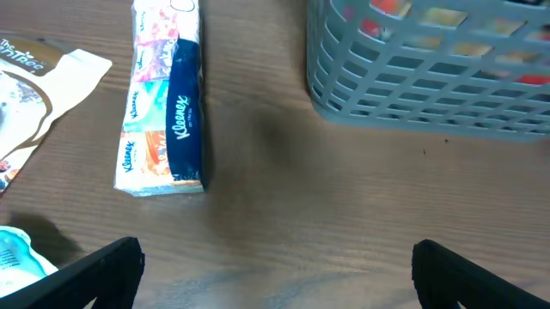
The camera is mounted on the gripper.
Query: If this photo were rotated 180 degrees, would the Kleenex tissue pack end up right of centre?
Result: yes
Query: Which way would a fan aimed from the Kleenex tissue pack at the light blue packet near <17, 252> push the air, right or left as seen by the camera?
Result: left
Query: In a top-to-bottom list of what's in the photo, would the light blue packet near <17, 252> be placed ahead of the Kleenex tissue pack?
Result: no
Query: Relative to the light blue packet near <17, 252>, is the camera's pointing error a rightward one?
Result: yes
